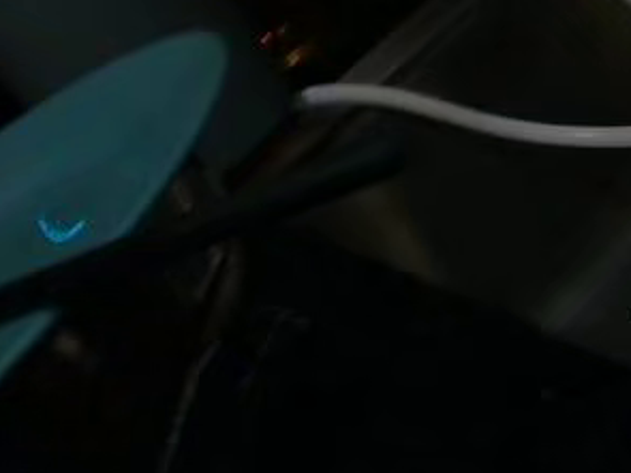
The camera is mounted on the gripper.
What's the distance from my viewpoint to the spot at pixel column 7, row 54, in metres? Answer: Approximately 0.388 meters
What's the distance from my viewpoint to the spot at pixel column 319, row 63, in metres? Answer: Approximately 0.484 meters
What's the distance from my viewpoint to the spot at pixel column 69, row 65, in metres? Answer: Approximately 0.386 meters
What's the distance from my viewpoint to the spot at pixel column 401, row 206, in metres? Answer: Approximately 0.455 meters
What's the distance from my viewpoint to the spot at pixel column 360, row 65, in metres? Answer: Approximately 0.480 meters
